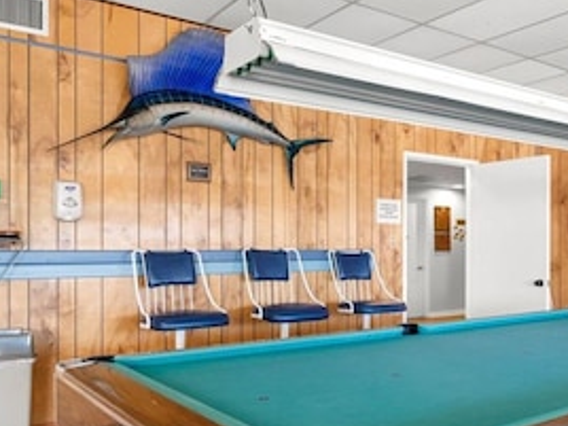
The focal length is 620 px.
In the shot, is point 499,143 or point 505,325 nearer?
point 505,325

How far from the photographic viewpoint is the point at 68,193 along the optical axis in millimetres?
4132

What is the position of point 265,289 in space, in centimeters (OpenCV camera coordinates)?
(-10, 58, 471)

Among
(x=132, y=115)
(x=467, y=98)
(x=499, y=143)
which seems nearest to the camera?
(x=467, y=98)

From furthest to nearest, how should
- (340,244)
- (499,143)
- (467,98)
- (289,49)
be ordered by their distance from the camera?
(499,143) > (340,244) > (467,98) > (289,49)

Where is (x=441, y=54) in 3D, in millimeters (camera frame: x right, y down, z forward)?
(1232, -1222, 4664)

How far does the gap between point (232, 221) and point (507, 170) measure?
2.84m

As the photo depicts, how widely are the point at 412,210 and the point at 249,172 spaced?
15.8ft

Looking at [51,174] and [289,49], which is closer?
[289,49]

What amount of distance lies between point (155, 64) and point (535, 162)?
3.40 m

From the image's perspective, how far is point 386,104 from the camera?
232 centimetres

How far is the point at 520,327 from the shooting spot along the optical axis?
305cm

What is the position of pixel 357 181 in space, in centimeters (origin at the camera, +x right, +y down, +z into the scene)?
(65, -27, 529)

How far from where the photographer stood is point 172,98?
395 cm

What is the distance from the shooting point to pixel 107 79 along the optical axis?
433cm

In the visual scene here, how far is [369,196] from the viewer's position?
535 centimetres

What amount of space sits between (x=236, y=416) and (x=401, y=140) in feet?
14.4

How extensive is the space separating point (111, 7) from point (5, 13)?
2.01 ft

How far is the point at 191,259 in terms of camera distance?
4.33 metres

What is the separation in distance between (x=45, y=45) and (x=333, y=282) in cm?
257

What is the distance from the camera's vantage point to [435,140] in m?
5.86

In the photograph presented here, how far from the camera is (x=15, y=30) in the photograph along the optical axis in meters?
4.08

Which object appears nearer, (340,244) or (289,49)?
(289,49)
